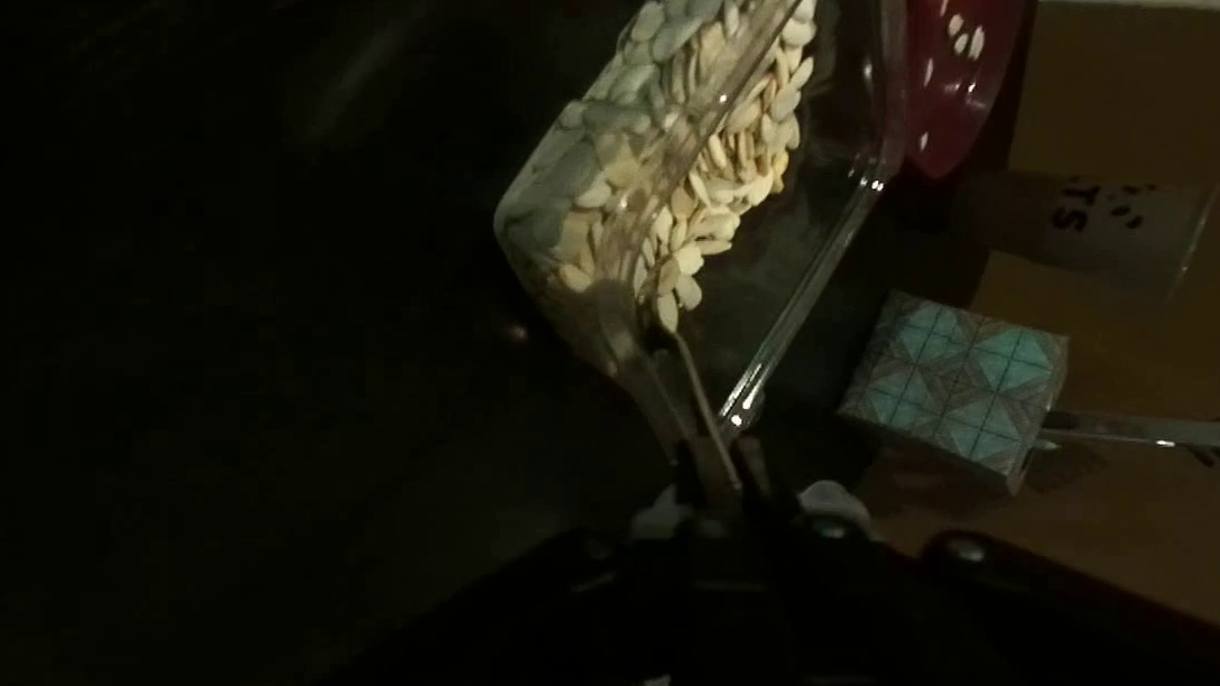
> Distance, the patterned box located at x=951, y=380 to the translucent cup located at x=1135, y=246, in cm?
17.2 cm.
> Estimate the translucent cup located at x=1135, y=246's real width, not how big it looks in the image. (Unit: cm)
7.3 cm.
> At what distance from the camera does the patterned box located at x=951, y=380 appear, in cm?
60.4 cm.
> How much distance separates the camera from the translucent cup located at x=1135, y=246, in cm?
61.1 cm.
